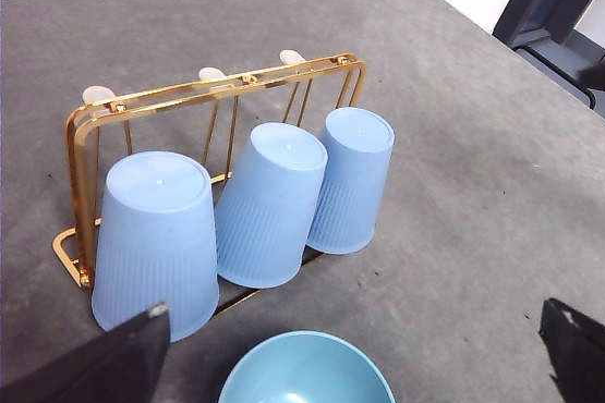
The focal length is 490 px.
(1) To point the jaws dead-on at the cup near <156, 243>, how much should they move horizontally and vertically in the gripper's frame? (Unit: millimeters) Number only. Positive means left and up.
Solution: 117, -55
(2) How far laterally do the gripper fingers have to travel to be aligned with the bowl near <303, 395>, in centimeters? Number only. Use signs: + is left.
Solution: 4.1
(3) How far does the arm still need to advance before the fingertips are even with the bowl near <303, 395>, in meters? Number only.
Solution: 0.188
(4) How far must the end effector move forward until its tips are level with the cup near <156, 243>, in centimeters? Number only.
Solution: 15.5
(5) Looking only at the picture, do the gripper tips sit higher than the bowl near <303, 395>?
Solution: yes
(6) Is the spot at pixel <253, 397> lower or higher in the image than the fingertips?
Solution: lower
